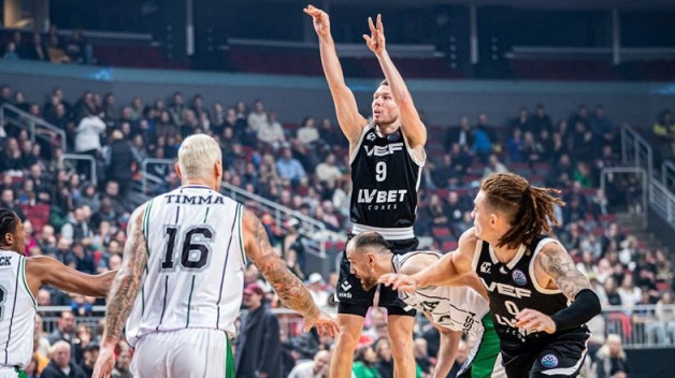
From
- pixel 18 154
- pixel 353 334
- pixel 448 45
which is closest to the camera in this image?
pixel 353 334

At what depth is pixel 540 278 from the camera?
707 cm

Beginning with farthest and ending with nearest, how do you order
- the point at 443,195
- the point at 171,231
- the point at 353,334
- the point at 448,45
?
the point at 448,45 → the point at 443,195 → the point at 353,334 → the point at 171,231

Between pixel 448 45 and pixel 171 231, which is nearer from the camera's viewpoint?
pixel 171 231

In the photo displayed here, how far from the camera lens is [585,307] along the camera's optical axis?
661 cm

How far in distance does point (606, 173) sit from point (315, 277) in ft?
38.4

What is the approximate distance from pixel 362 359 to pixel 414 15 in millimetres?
16781

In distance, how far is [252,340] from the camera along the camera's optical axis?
1398 centimetres

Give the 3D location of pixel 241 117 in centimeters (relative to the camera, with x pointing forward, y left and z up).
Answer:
(2458, 208, 155)

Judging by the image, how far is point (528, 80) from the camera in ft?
98.7

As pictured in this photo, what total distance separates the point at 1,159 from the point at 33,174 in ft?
2.30

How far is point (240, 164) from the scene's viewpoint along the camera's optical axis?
23.0 metres

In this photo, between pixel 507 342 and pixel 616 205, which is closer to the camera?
pixel 507 342

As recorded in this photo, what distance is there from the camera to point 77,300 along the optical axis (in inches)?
633

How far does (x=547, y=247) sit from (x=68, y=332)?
8.64 m

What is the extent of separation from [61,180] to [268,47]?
34.0 ft

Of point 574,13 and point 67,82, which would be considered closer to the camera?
point 67,82

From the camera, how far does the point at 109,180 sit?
69.1ft

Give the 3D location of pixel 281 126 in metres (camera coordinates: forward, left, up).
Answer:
(25.60, 1.27, 1.41)

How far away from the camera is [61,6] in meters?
26.7

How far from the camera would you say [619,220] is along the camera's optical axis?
1051 inches

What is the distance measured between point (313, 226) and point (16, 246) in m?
14.7

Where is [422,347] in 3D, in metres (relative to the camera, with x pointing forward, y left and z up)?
(15.52, -1.16, -2.16)
